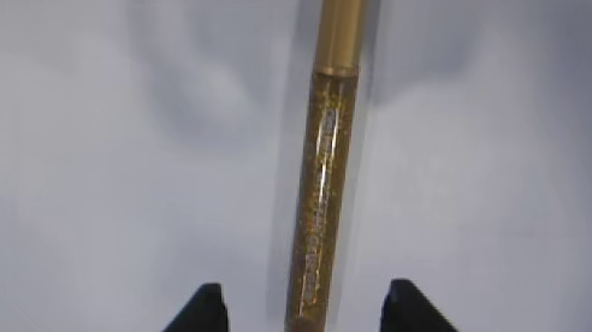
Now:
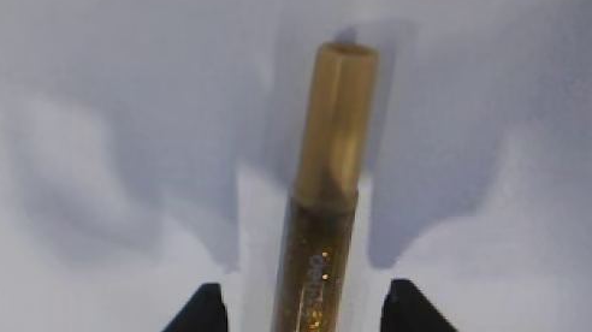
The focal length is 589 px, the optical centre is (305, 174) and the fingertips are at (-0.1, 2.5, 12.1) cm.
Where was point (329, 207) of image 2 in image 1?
[339, 73]
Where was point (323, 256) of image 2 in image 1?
[334, 110]
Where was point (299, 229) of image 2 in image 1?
[317, 89]
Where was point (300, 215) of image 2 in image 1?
[317, 80]
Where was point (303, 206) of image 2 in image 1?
[320, 72]
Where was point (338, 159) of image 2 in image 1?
[344, 37]
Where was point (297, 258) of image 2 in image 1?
[315, 113]
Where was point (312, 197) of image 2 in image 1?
[326, 66]
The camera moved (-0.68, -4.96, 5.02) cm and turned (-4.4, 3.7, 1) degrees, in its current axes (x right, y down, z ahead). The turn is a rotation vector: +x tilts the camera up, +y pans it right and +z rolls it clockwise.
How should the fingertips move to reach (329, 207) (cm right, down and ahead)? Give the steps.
Match in image 1: (339, 73)
Lens distortion: small
Without the rotation = (339, 73) rotated by (4.4, -3.7, -1) degrees = (299, 26)
Disparity in y = 26 − 207 = -181 px
Pixels from centre = 26 − 174 = -148 px
Depth = (focal length × move down − pixels from centre × move ahead) ÷ disparity = (589 × (-4.96) − (-148) × 5.02) ÷ (-181) = (-2921.44 − (-742.96)) ÷ (-181) = -2178.48 ÷ (-181) = 12.0 cm
Right of the camera = (x − centre x) × depth ÷ focal length = (329 − 305) × 12.0 ÷ 589 = 0.5 cm
Down from the camera = (y − centre y) × depth ÷ focal length = (207 − 174) × 12.0 ÷ 589 = 0.7 cm
From the fingertips = (right, down, depth) − fingertips = (0.5, 0.7, 12.0) − (-0.1, 2.5, 12.1) = (0.6, -1.8, -0.1) cm
Is that point where the fingertips would close? maybe
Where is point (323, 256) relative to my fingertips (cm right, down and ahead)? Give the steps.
Match in image 1: (334, 110)
Lens distortion: small
Without the rotation = (334, 110) rotated by (4.4, -3.7, -1) degrees = (295, 64)
Disparity in y = 64 − 256 = -192 px
Pixels from centre = 64 − 174 = -110 px
Depth = (focal length × move down − pixels from centre × move ahead) ÷ disparity = (589 × (-4.96) − (-110) × 5.02) ÷ (-192) = (-2921.44 − (-552.2)) ÷ (-192) = -2369.24 ÷ (-192) = 12.3 cm
Right of the camera = (x − centre x) × depth ÷ focal length = (323 − 305) × 12.3 ÷ 589 = 0.4 cm
Down from the camera = (y − centre y) × depth ÷ focal length = (256 − 174) × 12.3 ÷ 589 = 1.7 cm
From the fingertips = (right, down, depth) − fingertips = (0.4, 1.7, 12.3) − (-0.1, 2.5, 12.1) = (0.5, -0.8, 0.2) cm
Is that point where the fingertips would close? maybe
